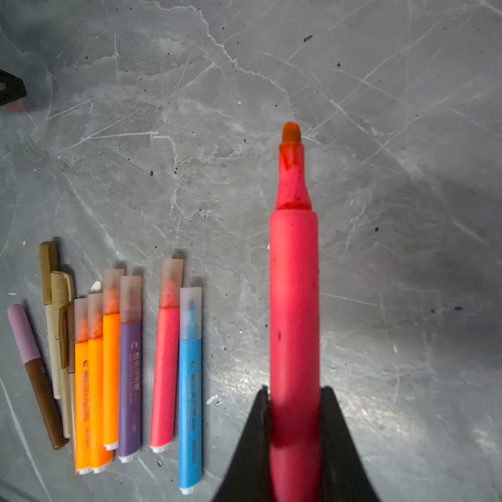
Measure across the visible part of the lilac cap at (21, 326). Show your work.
True size ≈ 5.6 cm
Endpoints: (14, 304), (31, 359)
Size in the image = √((31 − 14)² + (359 − 304)²) = 58 px
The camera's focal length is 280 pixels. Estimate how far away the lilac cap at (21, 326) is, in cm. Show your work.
Depth = focal length × true size / size in the image = 280 × 5.6 / 58 = 27.0 cm
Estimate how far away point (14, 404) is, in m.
0.282
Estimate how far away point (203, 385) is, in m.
0.212
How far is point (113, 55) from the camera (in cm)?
27.1
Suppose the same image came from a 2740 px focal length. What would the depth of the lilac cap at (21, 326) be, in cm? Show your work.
Depth = focal length × true size / size in the image = 2740 × 5.6 / 58 = 264.6 cm
